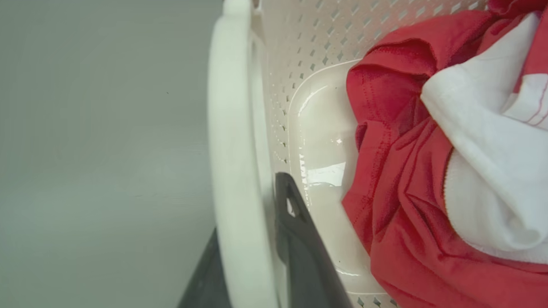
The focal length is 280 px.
Question: is the camera less than 500 millimeters away from the spot at pixel 44,12
Reply YES or NO.
Answer: YES

Question: How far does the camera sit from the spot at pixel 200,29?
Answer: about 363 millimeters

Question: Is the camera more than 700 millimeters away from the spot at pixel 52,243? Reply YES or NO.
Answer: NO

